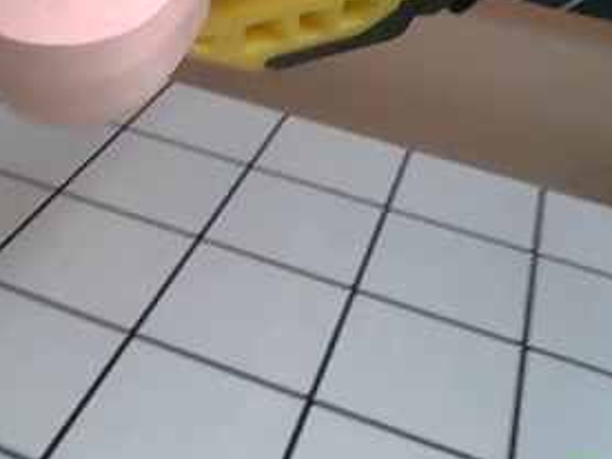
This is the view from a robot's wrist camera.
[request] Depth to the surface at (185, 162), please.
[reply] 24.3 in
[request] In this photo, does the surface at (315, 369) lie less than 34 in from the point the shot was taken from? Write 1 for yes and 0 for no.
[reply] 1
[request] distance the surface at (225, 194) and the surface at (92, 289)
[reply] 5.4 in
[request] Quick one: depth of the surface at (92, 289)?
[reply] 19.2 in
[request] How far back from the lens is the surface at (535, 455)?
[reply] 18.0 in
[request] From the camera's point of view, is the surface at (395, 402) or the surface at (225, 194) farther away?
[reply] the surface at (225, 194)
